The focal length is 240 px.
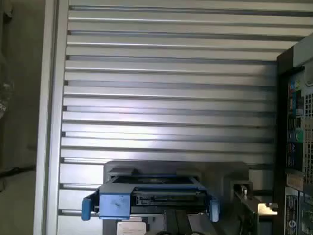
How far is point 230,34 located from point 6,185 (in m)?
1.296

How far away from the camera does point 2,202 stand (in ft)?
3.860

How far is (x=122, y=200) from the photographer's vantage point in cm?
19.4

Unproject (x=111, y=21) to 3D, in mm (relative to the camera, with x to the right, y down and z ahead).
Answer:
(-71, -152, 377)

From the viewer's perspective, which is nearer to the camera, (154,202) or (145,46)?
(154,202)

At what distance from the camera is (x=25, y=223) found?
1161mm

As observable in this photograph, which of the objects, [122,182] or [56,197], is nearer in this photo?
[122,182]

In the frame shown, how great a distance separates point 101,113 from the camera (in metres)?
0.364

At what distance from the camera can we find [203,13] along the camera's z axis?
0.371 metres

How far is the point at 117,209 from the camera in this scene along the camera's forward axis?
0.193 m

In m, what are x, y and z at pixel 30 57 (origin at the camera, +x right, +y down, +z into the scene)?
(-0.666, -0.317, 1.247)

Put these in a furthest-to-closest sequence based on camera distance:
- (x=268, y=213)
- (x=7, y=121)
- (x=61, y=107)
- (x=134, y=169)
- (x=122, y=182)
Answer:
1. (x=7, y=121)
2. (x=61, y=107)
3. (x=134, y=169)
4. (x=122, y=182)
5. (x=268, y=213)

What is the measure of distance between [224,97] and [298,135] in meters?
0.113

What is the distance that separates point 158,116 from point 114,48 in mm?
129

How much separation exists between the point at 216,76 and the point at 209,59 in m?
0.028

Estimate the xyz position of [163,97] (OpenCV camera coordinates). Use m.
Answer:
(0.010, -0.031, 0.362)

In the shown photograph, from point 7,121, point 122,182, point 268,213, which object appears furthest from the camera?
point 7,121

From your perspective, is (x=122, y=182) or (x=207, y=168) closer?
(x=122, y=182)

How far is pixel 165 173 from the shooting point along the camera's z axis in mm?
343

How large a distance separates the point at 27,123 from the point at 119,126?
3.440 ft

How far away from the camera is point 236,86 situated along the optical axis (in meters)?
0.359

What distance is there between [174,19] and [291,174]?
0.285m

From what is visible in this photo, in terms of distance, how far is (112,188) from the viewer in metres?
0.215
